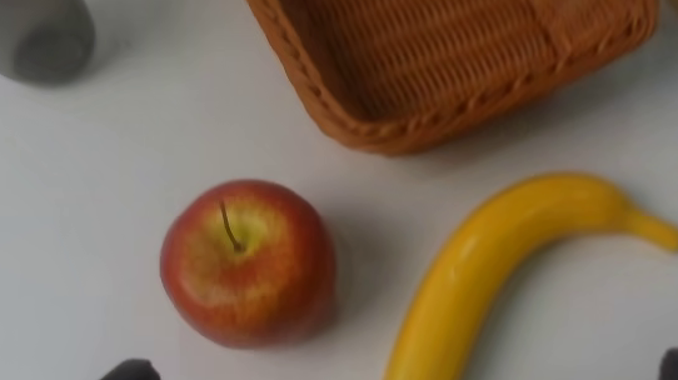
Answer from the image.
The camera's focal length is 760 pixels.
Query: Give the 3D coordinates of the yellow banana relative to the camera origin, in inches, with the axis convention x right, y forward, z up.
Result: 2.3, 15.2, -1.8
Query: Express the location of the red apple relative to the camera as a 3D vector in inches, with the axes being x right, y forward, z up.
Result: -2.3, 14.0, -1.2
